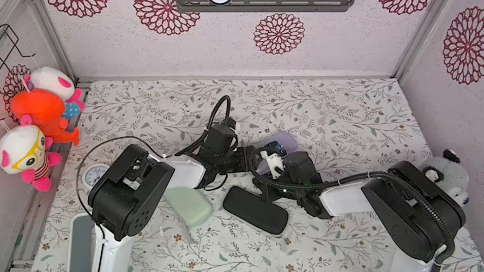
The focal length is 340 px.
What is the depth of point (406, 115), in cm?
114.1
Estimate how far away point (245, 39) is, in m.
1.167
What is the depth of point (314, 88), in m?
1.218
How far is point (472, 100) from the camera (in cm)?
93.2
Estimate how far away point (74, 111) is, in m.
1.073
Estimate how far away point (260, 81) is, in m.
1.240
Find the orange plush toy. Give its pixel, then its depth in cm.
(36, 106), 91.6 cm
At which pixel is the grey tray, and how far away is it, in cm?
(81, 230), 84.2 cm
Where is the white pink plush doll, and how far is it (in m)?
(46, 78), 0.961 m
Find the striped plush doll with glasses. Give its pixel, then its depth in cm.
(22, 149), 81.3 cm
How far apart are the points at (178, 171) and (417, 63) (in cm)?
97.5
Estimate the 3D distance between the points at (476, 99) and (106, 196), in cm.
95.4
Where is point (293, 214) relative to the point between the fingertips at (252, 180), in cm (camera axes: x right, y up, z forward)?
10.3, -8.2, -5.4
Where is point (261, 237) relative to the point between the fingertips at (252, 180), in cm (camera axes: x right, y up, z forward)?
1.4, -12.7, -9.6
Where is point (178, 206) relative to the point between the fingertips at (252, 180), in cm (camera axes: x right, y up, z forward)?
-20.3, -5.6, -6.5
